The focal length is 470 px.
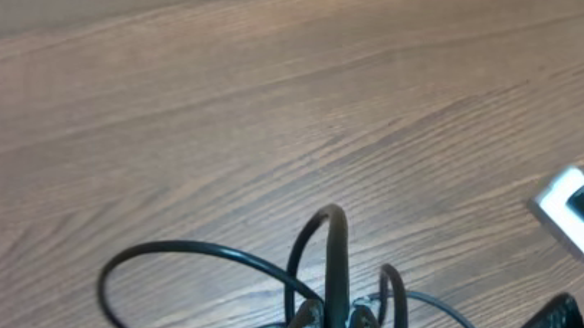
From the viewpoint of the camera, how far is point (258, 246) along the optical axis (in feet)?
1.381

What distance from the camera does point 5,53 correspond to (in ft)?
1.754

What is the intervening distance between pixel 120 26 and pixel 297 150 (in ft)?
0.877

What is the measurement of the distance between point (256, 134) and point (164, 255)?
151 millimetres

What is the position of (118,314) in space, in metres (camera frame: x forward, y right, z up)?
(0.385, -0.135, -0.118)

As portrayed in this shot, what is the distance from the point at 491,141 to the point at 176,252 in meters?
0.348

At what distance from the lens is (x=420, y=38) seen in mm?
593

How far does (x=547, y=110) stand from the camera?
53.5 centimetres

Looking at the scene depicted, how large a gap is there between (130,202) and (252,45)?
238 mm

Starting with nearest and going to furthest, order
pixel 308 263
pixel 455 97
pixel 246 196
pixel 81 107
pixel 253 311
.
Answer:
pixel 253 311, pixel 308 263, pixel 246 196, pixel 81 107, pixel 455 97

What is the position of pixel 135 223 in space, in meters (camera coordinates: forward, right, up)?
(0.428, -0.136, -0.052)

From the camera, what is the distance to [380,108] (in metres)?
0.521

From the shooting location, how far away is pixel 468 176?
474mm

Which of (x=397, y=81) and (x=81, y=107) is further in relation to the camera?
(x=397, y=81)

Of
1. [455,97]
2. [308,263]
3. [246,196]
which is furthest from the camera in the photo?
[455,97]

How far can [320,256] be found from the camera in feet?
1.375

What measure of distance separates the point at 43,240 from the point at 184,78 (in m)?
0.215

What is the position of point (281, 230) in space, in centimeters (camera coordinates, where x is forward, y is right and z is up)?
(43.0, -0.9, -6.1)

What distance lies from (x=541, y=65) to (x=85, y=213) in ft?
1.825

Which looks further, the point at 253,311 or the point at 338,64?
the point at 338,64

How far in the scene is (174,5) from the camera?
597 mm

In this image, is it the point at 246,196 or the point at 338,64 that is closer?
the point at 246,196

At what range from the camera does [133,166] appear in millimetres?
462
